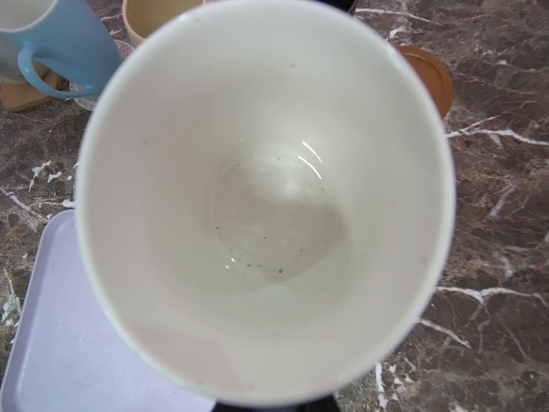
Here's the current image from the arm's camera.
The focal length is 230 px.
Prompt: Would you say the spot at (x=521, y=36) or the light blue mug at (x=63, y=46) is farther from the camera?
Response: That would be the spot at (x=521, y=36).

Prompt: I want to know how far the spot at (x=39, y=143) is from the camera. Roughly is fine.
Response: Its depth is about 32 cm.

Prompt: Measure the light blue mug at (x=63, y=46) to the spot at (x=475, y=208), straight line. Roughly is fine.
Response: About 46 cm.

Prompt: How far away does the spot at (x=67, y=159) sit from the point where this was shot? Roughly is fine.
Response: Roughly 31 cm.

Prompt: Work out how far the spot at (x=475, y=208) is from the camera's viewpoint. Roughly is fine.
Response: Looks like 25 cm.

